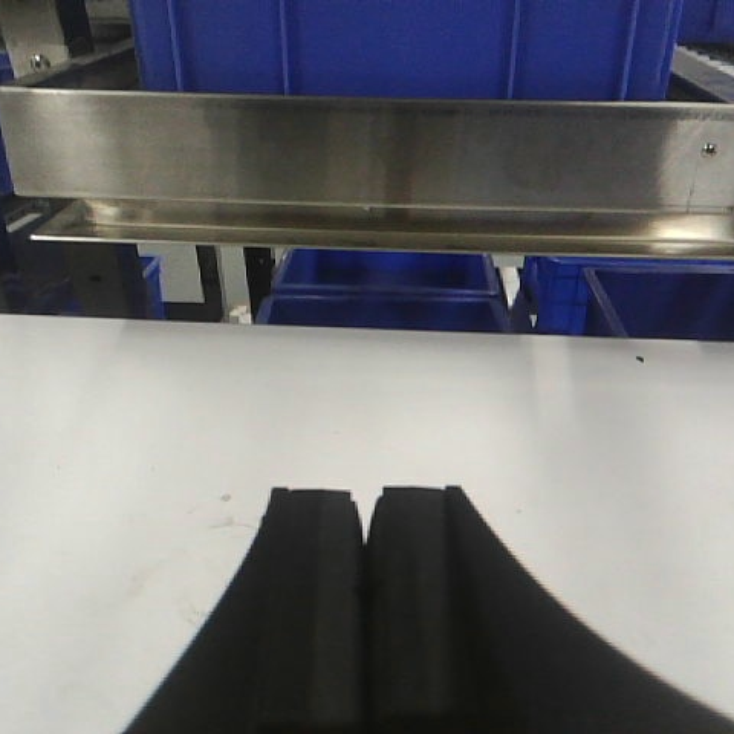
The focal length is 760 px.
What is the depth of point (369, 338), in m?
0.553
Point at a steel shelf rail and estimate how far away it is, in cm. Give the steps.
Pixel: (412, 152)
Endpoints: (424, 248), (427, 102)
Size in the image = √((427 − 424)² + (248 − 102)²) = 146 px
True size ≈ 9.5 cm
Depth = focal length × true size / size in the image = 760 × 9.5 / 146 = 49.5 cm
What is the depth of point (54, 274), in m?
0.771
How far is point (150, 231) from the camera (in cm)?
53.2
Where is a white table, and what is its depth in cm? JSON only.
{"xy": [61, 444], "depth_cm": 46.5}
